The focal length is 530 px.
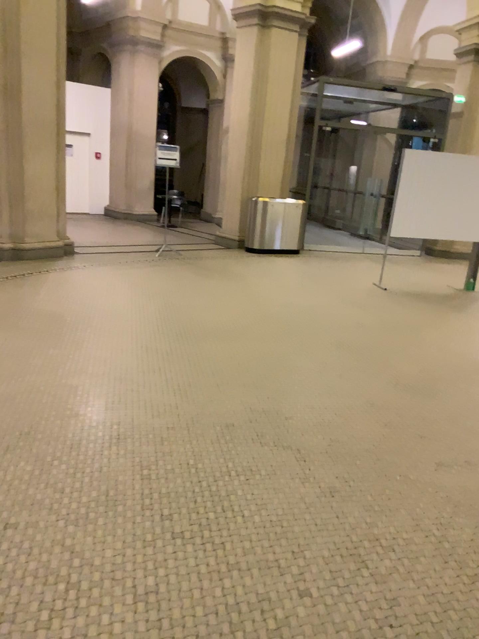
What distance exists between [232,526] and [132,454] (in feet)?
2.40

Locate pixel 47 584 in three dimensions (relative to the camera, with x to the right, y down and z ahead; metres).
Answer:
(-0.68, 0.96, 1.86)

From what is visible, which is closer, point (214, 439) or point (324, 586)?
point (324, 586)

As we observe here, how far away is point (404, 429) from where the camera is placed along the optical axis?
3.29 m

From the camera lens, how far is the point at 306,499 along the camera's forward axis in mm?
2486

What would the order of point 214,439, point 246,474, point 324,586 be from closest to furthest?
1. point 324,586
2. point 246,474
3. point 214,439

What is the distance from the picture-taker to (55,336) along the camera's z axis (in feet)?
14.2

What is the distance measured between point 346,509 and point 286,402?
1.14m

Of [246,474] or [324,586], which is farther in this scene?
[246,474]

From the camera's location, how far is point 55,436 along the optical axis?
282 centimetres

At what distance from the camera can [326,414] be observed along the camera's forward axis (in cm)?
340

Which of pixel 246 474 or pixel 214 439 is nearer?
pixel 246 474

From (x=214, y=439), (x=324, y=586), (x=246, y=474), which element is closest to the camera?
(x=324, y=586)

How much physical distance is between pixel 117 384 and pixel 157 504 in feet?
4.32

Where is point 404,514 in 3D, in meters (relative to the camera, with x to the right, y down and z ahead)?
(0.77, 0.93, 2.44)

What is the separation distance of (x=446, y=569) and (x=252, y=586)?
0.81 meters

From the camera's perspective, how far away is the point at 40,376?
3.55 metres

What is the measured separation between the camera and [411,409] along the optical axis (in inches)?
142

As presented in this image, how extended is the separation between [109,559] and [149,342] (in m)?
2.50

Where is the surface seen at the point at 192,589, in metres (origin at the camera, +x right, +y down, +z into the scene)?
(-0.17, 0.99, 1.89)

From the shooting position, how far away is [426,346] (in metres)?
4.98

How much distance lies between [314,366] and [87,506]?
7.62 ft

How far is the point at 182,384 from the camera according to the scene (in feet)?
11.9
